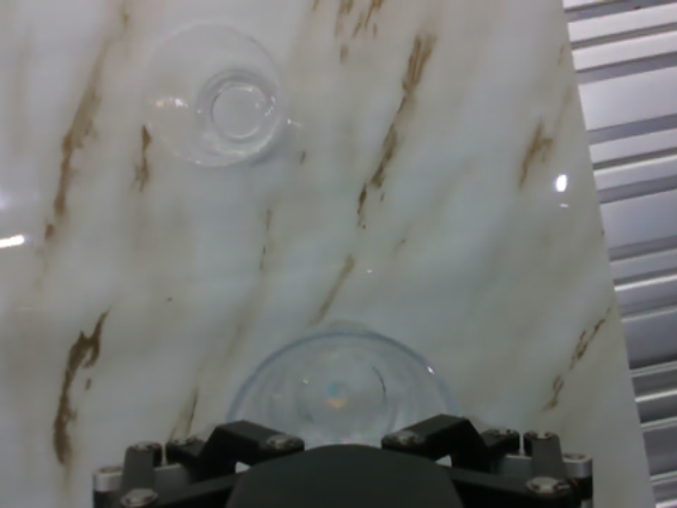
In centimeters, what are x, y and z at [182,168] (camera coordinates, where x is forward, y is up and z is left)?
(41.5, 5.5, 10.1)

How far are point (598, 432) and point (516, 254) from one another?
0.136m

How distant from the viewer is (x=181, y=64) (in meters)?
0.407

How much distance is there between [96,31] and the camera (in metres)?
0.406

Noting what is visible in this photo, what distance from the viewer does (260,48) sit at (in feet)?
1.333

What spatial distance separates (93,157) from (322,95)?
15.2 cm

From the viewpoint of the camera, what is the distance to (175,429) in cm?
43.5

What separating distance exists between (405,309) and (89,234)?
0.698 feet

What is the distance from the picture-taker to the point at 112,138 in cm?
41.3

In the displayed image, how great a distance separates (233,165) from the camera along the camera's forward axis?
415mm

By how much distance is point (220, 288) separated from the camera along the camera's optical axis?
0.423m

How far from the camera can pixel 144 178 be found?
41.6 cm

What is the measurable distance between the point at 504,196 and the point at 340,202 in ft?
0.354

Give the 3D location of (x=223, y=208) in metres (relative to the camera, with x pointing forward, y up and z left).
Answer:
(0.418, 0.030, 0.075)

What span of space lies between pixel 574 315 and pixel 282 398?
0.202 metres

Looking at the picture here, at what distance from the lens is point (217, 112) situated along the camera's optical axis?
0.410 meters

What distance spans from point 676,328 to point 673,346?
1.3cm

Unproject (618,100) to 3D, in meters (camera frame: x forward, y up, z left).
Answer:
(0.412, 0.100, -0.182)
